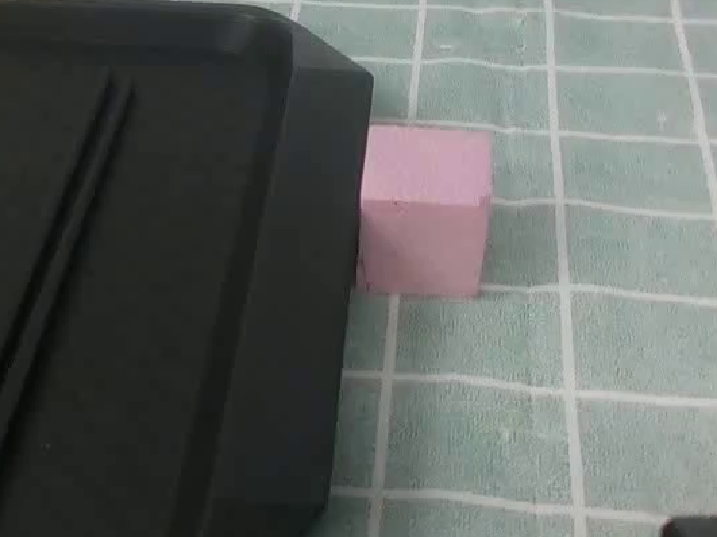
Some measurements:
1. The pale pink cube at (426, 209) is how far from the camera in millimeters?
315
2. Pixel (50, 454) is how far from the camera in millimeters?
285
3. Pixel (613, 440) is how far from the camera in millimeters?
300
